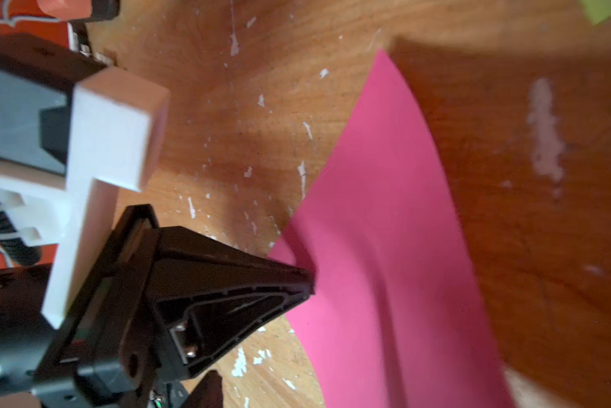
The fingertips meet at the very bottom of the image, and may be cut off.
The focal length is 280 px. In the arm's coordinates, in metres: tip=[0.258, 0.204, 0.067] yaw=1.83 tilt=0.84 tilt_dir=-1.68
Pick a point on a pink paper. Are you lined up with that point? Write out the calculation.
Pink paper: pixel (392, 327)
Spot straight below the gripper: (378, 329)
Error right in the picture ≈ 0.006 m
Error up in the picture ≈ 0.004 m
Picture right, in the arm's axes = (cos(yaw), sin(yaw)) = (cos(1.83), sin(1.83)) = (-0.256, 0.967)
Picture up, in the arm's axes = (-sin(yaw), cos(yaw)) = (-0.967, -0.256)
Move = error right × picture right + error up × picture up = 0.006 × (-0.256, 0.967) + 0.004 × (-0.967, -0.256) = (-0.005, 0.005) m
Target = tip + move = (0.258, 0.204) + (-0.005, 0.005) = (0.253, 0.209) m
Distance to move = √((-0.005)² + 0.005²) = 0.007 m
Lined up (within 0.02 m)? 0.007 < 0.02, so yes
